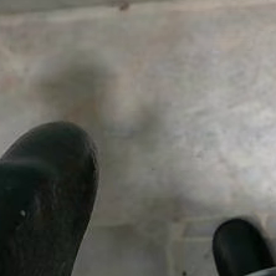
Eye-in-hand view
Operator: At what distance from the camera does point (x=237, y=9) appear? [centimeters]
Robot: About 65.6cm.
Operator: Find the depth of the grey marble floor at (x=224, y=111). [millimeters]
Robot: About 656mm.
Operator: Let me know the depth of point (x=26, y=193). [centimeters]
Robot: About 7.4cm.
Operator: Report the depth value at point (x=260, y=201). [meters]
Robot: About 0.644m.
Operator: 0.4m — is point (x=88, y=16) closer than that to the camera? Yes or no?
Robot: No.
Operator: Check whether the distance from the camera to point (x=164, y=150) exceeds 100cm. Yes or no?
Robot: No.
